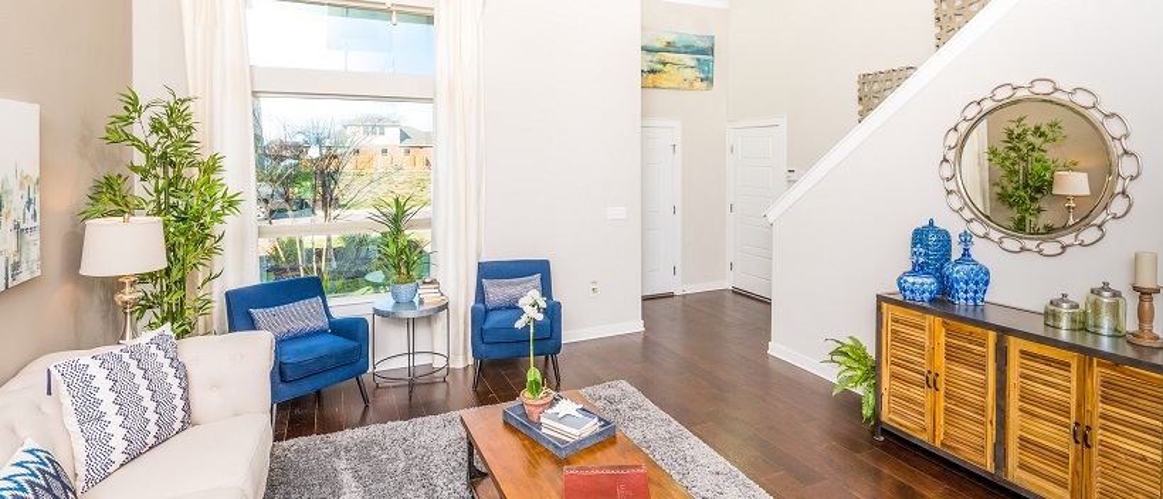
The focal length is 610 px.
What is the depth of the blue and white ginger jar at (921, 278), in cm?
355.3
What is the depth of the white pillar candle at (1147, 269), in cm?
268.9
